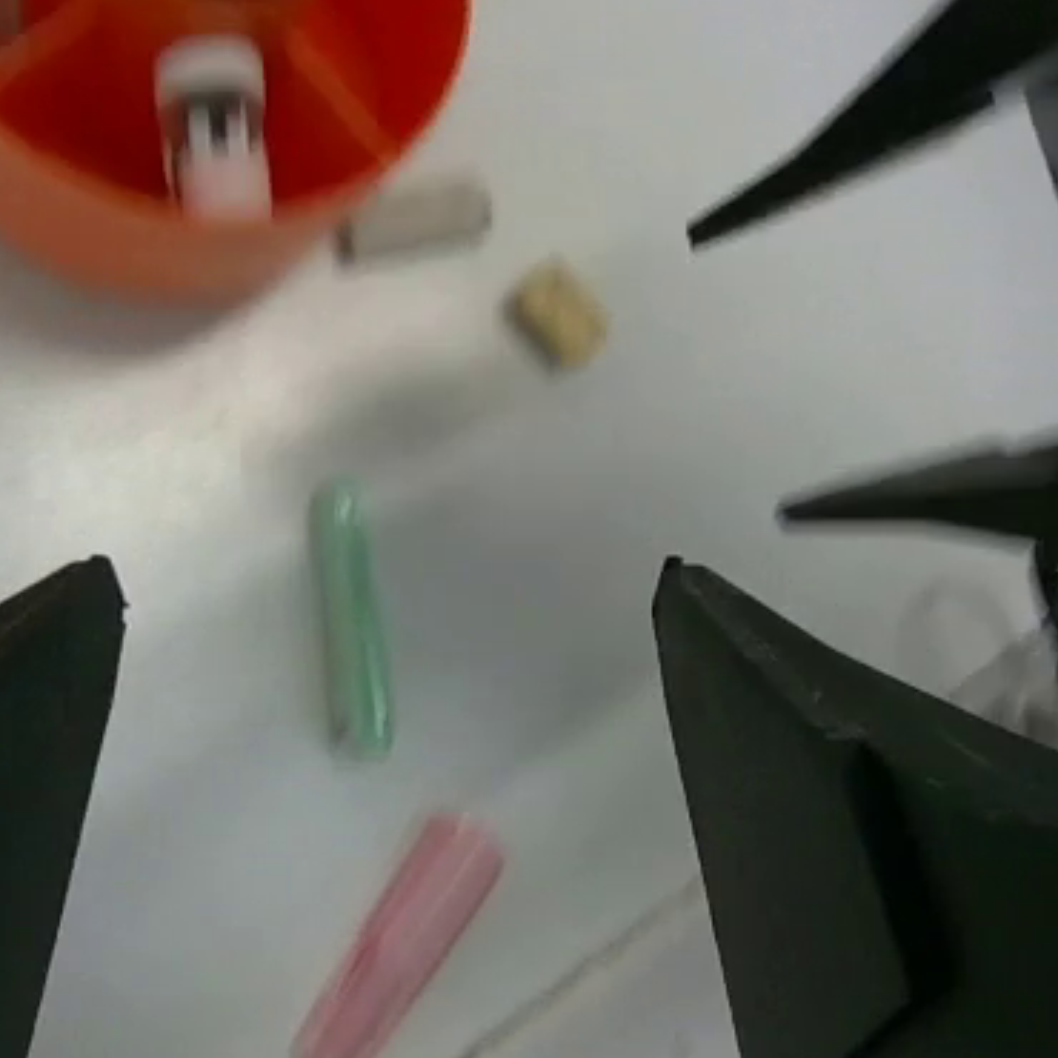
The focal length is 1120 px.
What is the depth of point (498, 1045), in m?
0.35
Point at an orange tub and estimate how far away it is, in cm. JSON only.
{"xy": [110, 18], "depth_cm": 26.9}
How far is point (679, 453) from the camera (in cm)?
41.2
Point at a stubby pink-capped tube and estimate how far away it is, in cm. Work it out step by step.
Position in the image: (444, 876)
Edge pixels: (361, 933), (431, 976)
Size in pixels = √((431 - 361)² + (976 - 933)²) = 82 px
True size ≈ 2.6 cm
Depth = focal length × true size / size in pixels = 1120 × 2.6 / 82 = 35.5 cm
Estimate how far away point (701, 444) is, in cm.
41.6
